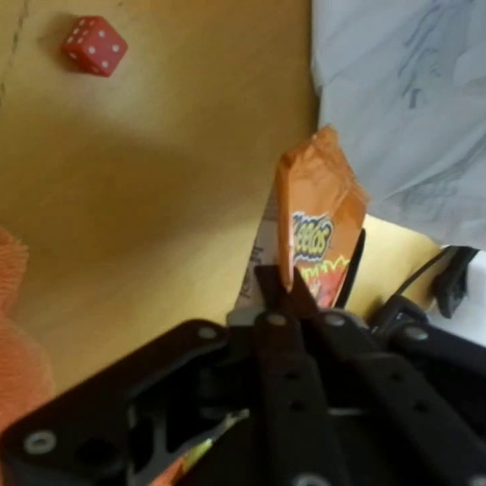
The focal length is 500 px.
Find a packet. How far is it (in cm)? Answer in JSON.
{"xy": [308, 233], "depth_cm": 16.4}
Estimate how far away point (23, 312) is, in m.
0.204
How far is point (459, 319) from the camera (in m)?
0.554
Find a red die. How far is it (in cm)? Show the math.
Position in the image: (95, 46)
Opposite edges: (71, 31), (120, 60)
Span in the image = √((120 − 71)² + (60 − 31)²) = 57 px
Real span ≈ 2.0 cm
Distance = focal length × real span / span in the image = 500 × 2.0 / 57 = 17.5 cm
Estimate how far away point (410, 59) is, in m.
0.323
